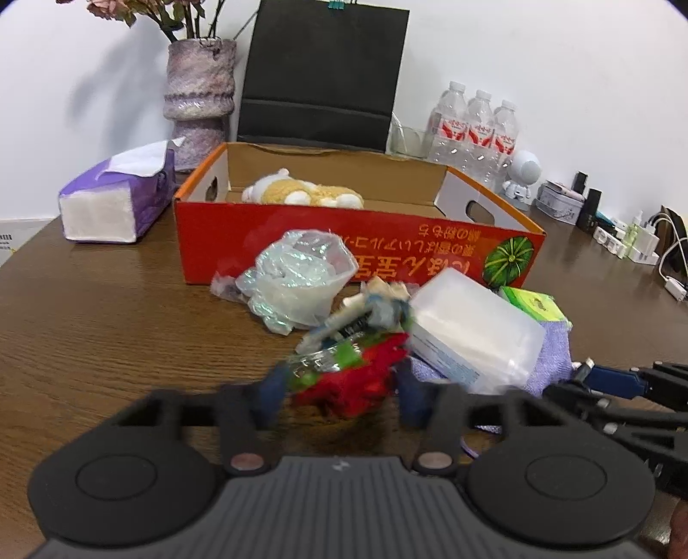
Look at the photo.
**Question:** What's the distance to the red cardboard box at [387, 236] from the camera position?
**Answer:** 9.5 inches.

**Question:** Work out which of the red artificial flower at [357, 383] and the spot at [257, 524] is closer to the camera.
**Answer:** The spot at [257, 524].

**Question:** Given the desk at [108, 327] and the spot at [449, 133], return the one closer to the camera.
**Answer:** The desk at [108, 327].

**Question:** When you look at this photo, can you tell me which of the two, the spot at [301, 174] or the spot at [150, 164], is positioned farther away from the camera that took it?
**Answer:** The spot at [301, 174].

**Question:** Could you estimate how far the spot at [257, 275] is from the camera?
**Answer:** 8.0 inches.

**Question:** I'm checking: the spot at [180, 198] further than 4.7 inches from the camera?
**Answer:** Yes.

